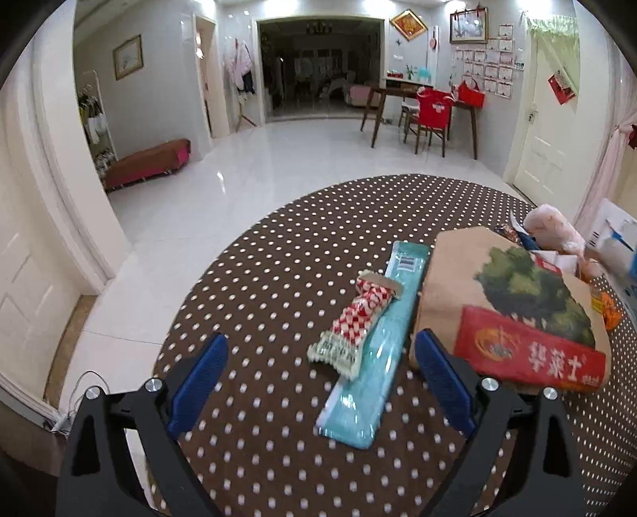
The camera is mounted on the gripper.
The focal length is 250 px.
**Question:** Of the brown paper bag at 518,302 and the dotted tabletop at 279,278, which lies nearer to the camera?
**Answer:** Looks like the brown paper bag.

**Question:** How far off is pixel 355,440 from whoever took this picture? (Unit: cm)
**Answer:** About 10.6 centimeters from the camera.

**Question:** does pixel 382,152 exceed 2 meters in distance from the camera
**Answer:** Yes

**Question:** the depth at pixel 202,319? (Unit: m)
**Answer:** About 0.167 meters from the camera.

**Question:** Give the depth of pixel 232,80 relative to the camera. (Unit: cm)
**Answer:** Estimated at 293.2 centimeters.

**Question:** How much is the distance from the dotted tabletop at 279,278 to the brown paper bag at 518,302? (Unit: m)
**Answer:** Just about 0.173 meters.

